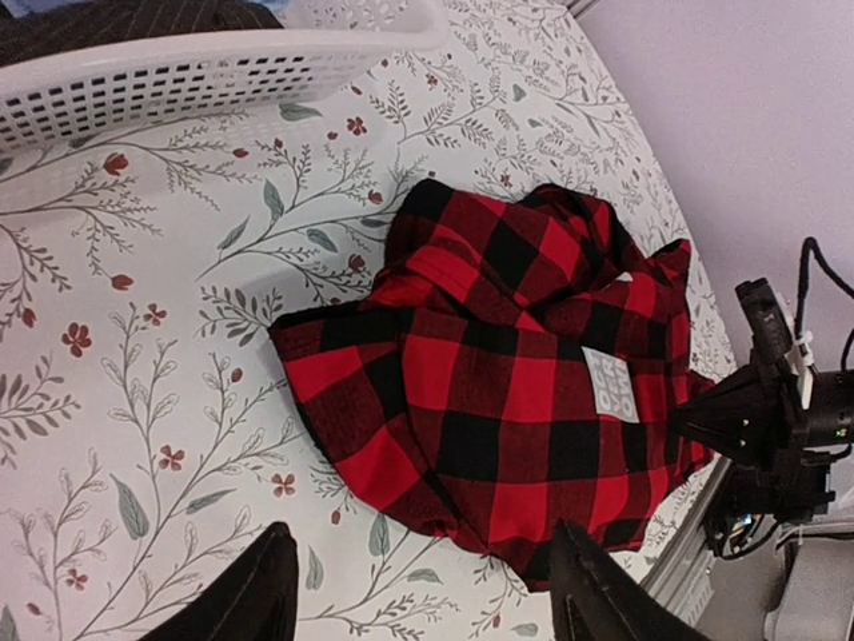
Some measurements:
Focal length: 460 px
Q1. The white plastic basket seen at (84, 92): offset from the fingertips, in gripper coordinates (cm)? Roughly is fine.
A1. Left 16 cm, up 11 cm, forward 12 cm.

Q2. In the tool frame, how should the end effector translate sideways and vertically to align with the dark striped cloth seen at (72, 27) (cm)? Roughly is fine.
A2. Left 18 cm, up 15 cm.

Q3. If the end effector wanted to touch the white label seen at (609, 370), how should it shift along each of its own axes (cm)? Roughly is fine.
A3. Right 14 cm, down 9 cm, forward 20 cm.

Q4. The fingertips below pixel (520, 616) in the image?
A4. No.

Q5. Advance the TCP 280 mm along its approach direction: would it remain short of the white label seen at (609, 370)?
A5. No.

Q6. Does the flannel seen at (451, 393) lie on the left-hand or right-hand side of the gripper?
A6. Right.

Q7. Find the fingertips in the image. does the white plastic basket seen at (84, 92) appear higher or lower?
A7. Higher.

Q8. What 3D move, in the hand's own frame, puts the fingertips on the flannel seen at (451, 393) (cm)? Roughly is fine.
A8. Right 2 cm, down 6 cm, forward 15 cm.

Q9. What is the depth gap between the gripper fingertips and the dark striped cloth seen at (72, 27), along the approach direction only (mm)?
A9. 138 mm.

